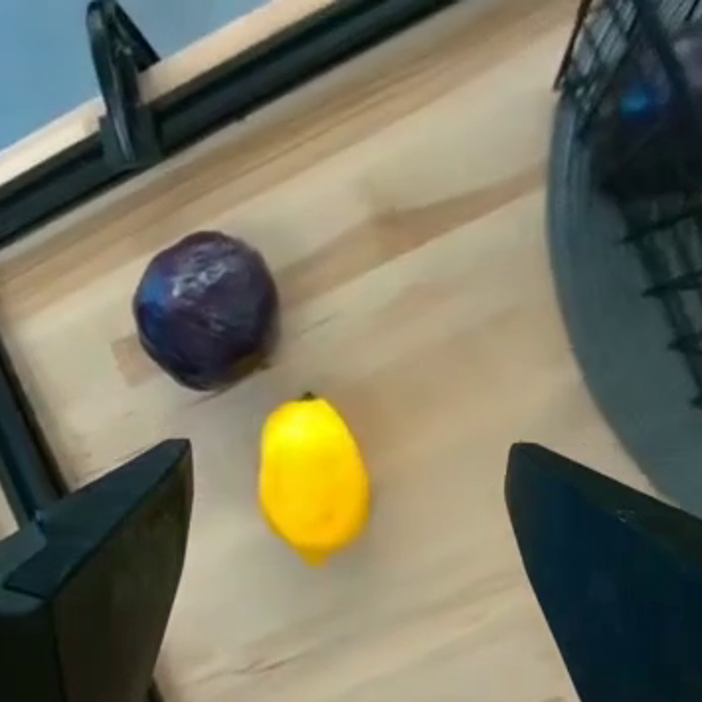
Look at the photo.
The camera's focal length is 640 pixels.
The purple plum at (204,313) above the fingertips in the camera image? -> yes
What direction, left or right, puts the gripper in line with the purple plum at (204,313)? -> left
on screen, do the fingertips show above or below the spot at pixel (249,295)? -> below
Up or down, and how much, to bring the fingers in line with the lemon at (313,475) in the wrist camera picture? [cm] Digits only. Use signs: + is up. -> -7.8
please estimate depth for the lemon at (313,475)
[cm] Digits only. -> 26.3
